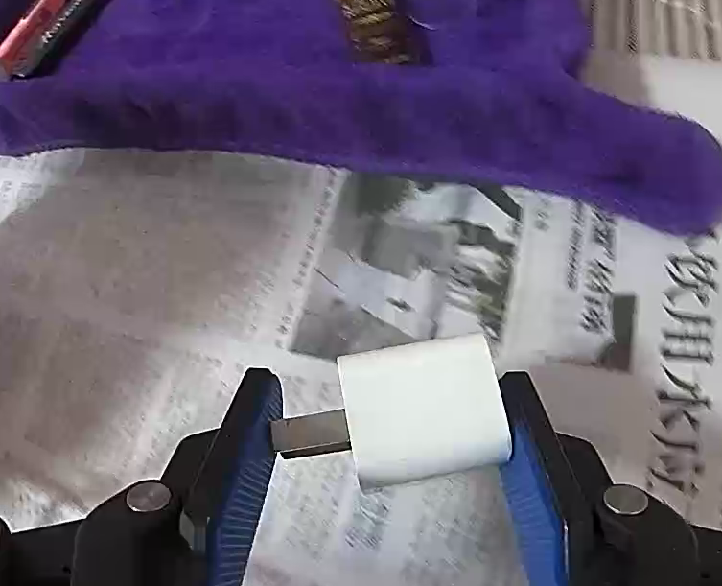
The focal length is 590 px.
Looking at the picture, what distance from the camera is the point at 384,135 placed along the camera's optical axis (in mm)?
171

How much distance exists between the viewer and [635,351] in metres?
0.15

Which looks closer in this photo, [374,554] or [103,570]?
[103,570]

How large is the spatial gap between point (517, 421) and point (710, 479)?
0.229ft

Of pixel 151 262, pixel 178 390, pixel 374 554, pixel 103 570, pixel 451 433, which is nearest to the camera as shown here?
pixel 103 570

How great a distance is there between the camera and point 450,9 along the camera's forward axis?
0.645 feet

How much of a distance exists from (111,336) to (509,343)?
0.13m

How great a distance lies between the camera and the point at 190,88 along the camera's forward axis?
0.592 ft

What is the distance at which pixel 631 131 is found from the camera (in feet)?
0.45

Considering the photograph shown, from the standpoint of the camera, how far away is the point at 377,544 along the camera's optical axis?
0.14m

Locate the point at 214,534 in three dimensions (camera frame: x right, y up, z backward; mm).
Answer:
(-21, -34, -77)

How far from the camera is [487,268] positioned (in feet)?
0.55

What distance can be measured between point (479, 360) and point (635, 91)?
12.5 cm

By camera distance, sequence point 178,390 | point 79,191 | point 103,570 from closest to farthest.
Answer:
1. point 103,570
2. point 178,390
3. point 79,191

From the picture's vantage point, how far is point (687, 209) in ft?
0.48

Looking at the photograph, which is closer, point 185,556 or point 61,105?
point 185,556

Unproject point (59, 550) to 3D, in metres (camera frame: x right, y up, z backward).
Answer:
(-0.046, -0.040, -0.075)

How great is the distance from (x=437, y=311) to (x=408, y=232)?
0.03m

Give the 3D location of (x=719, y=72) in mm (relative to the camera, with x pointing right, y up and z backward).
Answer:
(123, 74, -166)

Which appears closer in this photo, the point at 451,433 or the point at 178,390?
the point at 451,433

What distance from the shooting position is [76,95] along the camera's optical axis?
200 mm

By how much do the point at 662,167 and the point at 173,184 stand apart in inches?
6.61

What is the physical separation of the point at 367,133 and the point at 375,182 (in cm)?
2.1
